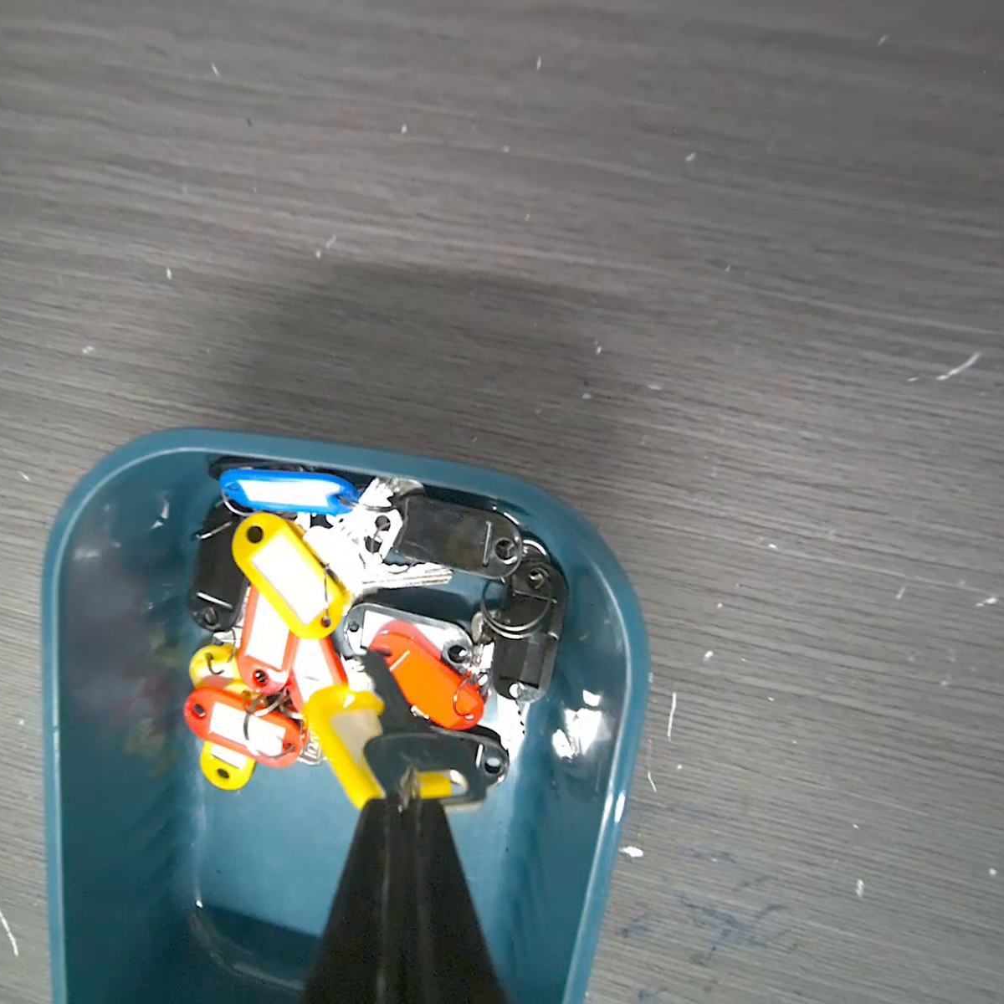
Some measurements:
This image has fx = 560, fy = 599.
the small yellow-tagged key at 279,562 width (real): 0.023 metres
the small yellow-tagged key at 279,562 tip-to-tip length: 0.046 metres
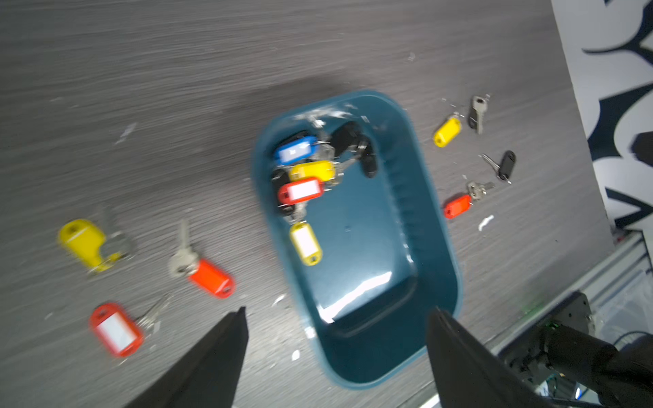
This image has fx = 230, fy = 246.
the red tag at 116,330 tip-to-tip length: 0.049 metres
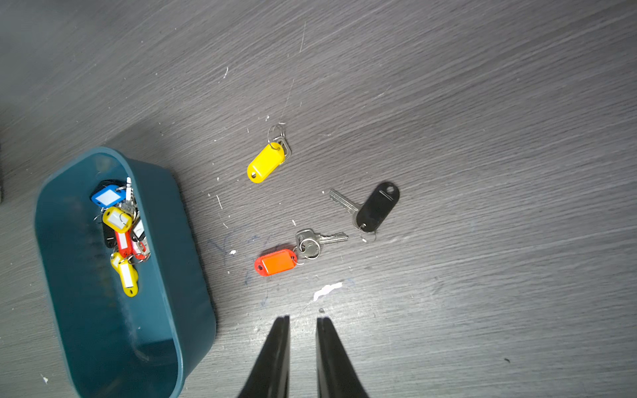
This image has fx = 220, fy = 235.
the black-fob key at 381,201 tip-to-tip length: 0.050 metres
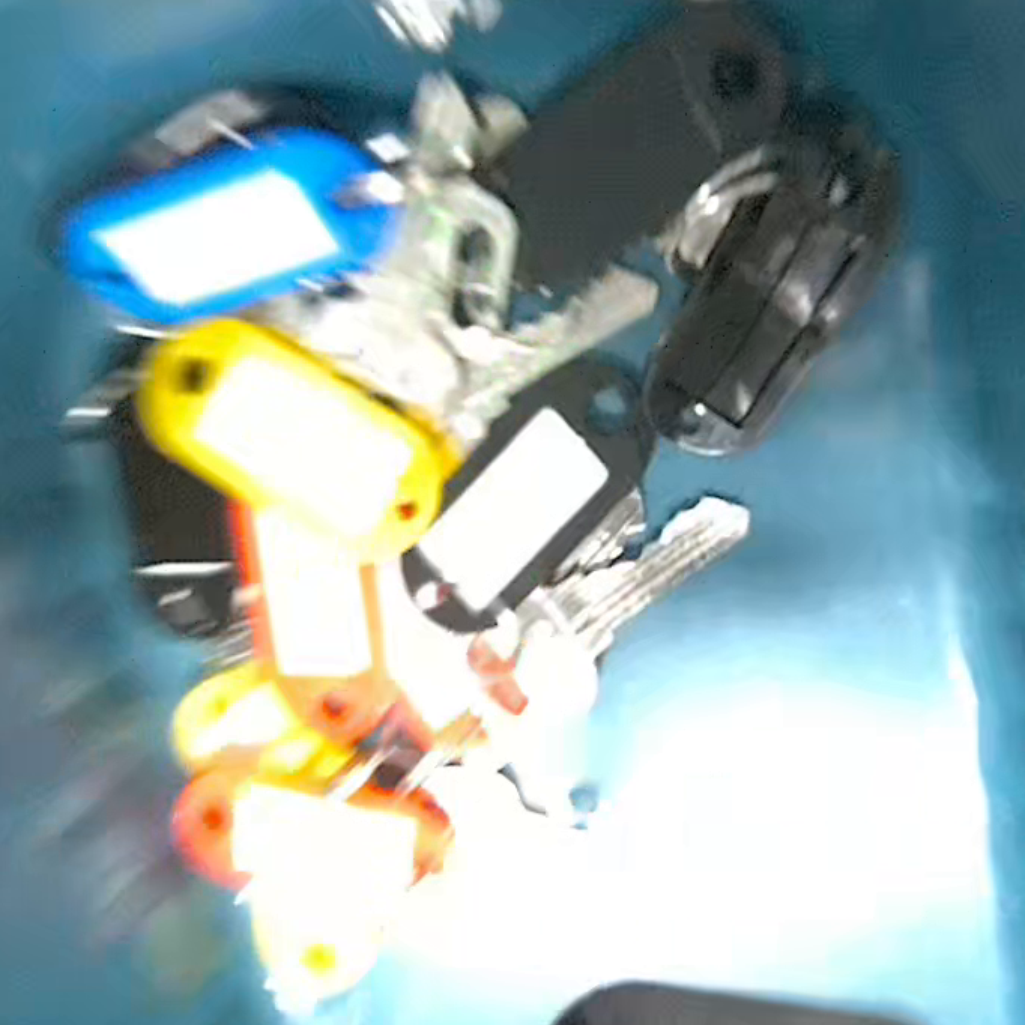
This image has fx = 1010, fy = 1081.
the yellow-tagged key at 250,406 tip-to-tip length: 0.047 metres
